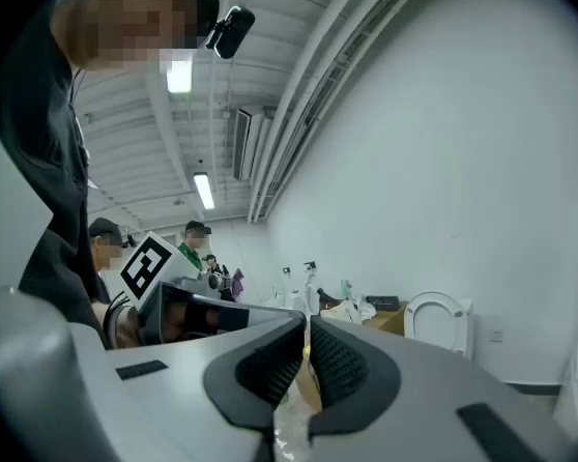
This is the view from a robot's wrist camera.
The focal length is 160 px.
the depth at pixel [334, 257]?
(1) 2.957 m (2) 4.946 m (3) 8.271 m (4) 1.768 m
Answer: 4
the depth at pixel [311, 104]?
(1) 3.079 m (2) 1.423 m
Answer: 2
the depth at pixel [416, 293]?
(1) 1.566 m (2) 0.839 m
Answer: 2
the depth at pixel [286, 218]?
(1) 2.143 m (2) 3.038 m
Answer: 2
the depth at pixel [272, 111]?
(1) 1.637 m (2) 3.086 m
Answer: 1
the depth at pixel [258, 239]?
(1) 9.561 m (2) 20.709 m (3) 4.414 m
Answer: 3
